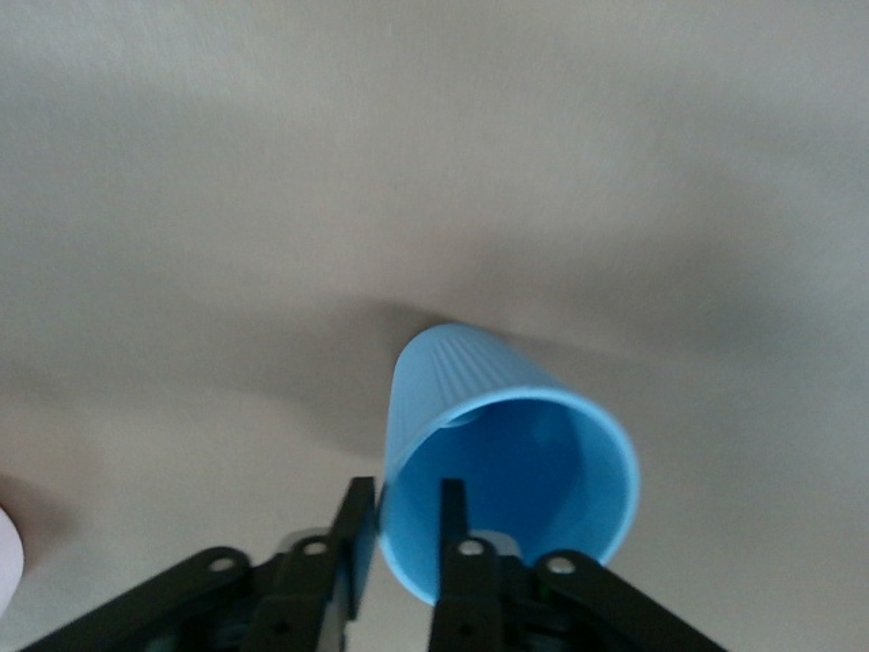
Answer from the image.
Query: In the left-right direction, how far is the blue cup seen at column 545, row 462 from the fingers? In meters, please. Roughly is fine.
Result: right by 0.05 m
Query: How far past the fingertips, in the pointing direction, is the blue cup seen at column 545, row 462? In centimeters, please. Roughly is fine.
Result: 4 cm
